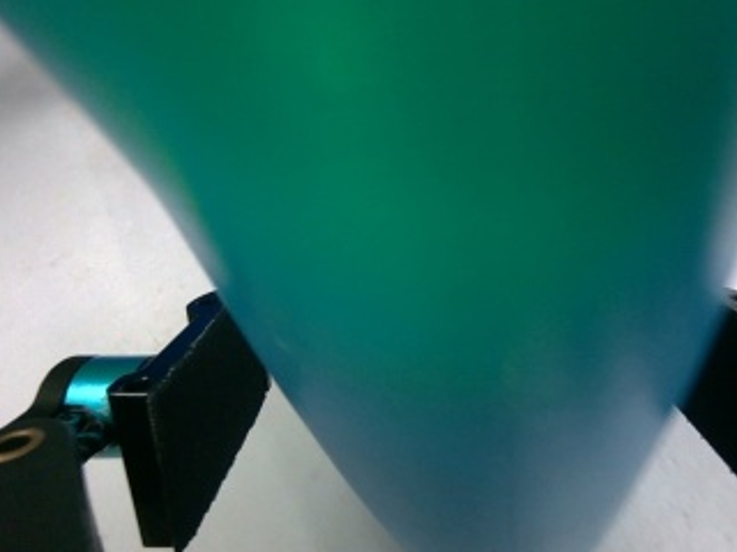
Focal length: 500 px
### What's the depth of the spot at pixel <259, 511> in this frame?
approximately 15.2 cm

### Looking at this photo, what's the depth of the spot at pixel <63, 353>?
approximately 20.7 cm

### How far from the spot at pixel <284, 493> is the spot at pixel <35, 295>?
approximately 15.2 cm

